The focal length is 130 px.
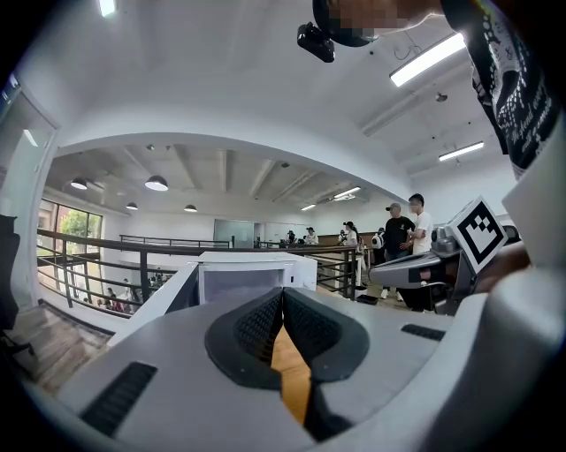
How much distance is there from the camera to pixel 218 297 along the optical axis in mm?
554

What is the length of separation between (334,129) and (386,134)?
5.251 ft

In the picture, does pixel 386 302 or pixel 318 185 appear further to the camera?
pixel 318 185

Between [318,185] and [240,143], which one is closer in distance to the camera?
[240,143]

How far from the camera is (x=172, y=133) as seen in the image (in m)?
0.994

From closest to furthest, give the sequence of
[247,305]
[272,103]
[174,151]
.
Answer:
[247,305] → [272,103] → [174,151]

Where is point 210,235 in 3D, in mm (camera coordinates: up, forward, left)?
(-434, 4782, 2790)

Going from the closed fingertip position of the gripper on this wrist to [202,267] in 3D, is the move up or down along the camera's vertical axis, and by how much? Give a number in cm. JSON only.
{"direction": "down", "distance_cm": 7.8}

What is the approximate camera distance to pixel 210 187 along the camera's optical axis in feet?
16.111

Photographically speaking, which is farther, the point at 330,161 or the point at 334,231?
the point at 334,231

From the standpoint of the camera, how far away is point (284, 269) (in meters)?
0.472

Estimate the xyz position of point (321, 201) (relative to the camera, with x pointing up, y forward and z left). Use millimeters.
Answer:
(910, 5243, -1585)

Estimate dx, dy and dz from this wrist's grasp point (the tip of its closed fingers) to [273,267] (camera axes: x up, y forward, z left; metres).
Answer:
(-0.097, 0.341, 0.038)

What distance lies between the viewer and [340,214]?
17.220 ft

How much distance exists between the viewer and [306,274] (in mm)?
467

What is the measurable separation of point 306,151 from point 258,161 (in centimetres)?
261.9

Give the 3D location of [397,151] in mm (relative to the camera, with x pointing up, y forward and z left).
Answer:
(1981, 2683, -3126)

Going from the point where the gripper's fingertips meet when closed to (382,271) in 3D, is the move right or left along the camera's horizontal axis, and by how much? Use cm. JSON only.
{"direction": "right", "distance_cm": 12.3}

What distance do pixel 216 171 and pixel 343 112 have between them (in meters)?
4.036

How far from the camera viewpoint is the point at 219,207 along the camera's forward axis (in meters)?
5.058

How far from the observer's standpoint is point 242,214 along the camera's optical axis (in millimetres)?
5372

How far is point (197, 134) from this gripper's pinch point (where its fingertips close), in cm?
164.6

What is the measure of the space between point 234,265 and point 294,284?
0.753ft

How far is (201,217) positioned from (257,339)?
18.292ft

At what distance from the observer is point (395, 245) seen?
1.801 meters

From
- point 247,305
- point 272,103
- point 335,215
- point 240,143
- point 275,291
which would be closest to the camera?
point 247,305

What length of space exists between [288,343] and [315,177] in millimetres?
4487
